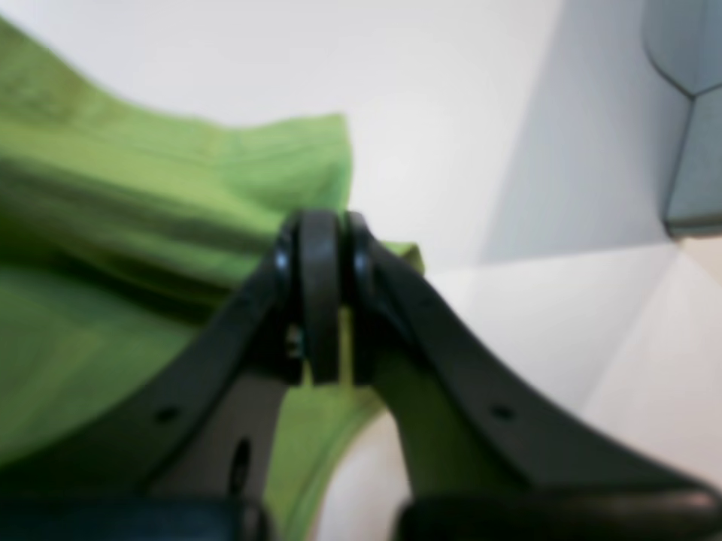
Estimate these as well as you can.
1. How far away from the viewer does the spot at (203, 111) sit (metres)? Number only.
0.173
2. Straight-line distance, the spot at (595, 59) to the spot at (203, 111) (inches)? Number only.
9.4
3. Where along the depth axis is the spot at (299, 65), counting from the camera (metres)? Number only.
0.190
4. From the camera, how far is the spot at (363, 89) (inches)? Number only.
8.0
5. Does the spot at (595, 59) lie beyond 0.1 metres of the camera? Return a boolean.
true
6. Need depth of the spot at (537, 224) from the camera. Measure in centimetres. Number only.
24.0
